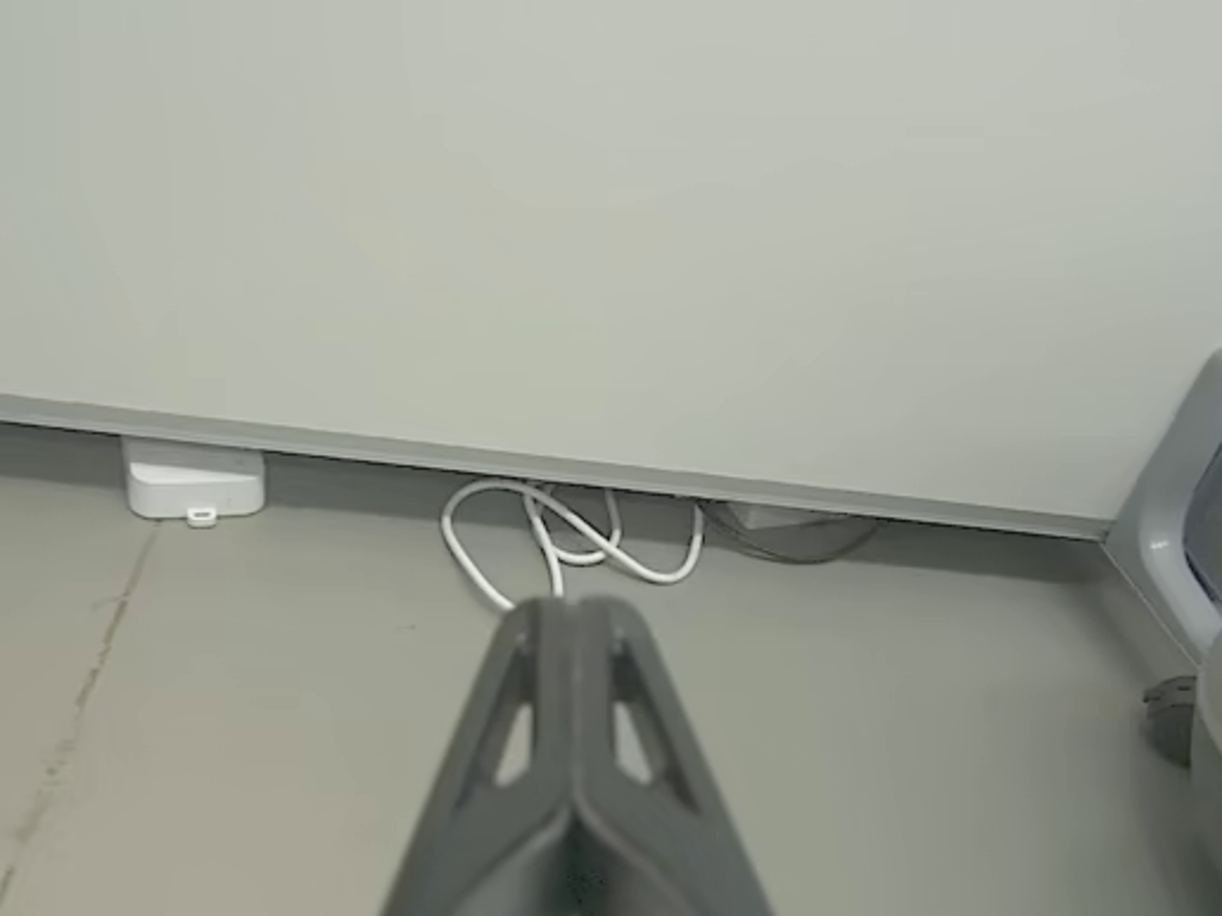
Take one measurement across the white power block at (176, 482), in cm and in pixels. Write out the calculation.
True size ≈ 9.1 cm
Edges: (127, 477), (264, 492)
Size in pixels = sqrt((264 - 127)^2 + (492 - 477)^2) = 138 px
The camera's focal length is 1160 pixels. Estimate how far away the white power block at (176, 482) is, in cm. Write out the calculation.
Depth = focal length * true size / size in pixels = 1160 * 9.1 / 138 = 76.5 cm
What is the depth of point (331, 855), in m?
0.61
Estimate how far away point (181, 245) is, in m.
0.69
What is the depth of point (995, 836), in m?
0.72
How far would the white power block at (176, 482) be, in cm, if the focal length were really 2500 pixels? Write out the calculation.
Depth = focal length * true size / size in pixels = 2500 * 9.1 / 138 = 164.9 cm
